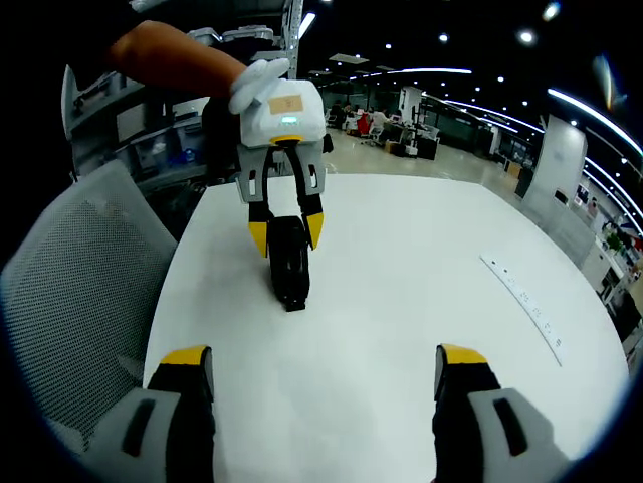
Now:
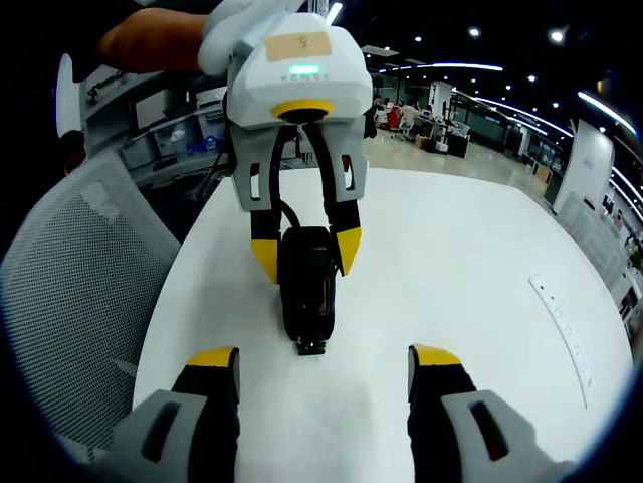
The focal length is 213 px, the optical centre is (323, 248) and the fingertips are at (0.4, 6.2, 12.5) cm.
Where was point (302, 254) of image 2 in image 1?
[285, 229]
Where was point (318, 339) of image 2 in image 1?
[300, 297]
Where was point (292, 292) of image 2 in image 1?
[279, 258]
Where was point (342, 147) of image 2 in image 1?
[308, 159]
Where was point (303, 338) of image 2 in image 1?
[289, 295]
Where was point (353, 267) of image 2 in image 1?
[320, 242]
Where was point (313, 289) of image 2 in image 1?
[294, 255]
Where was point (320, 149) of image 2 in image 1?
[295, 161]
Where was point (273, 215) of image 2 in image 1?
[264, 205]
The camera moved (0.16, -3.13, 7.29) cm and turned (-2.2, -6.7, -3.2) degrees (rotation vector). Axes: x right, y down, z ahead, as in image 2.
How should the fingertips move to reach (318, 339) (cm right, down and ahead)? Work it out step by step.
Match in image 1: (300, 297)
Lens distortion: too large to triangulate
Estimated depth: about 17.6 cm
Right of the camera: about -0.5 cm
Down from the camera: about 8.0 cm
From the fingertips = (right, down, depth) - fingertips = (-0.5, 8.0, 17.6) - (0.4, 6.2, 12.5) = (-0.9, 1.8, 5.1) cm
Would closing now pinch that exact spot? no
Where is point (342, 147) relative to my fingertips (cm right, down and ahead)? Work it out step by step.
Match in image 1: (308, 159)
Lens distortion: small
With the camera's turn undone = (308, 159) rotated by (2.2, 6.7, 3.2) degrees = (338, 149)
Parallax in x = 338 - 342 = -4 px, too small to triangulate
Estimated depth: about 13.2 cm
Right of the camera: about 1.2 cm
Down from the camera: about -6.9 cm
From the fingertips = (right, down, depth) - fingertips = (1.2, -6.9, 13.2) - (0.4, 6.2, 12.5) = (0.8, -13.1, 0.7) cm
Would closing now pinch that exact spot? no
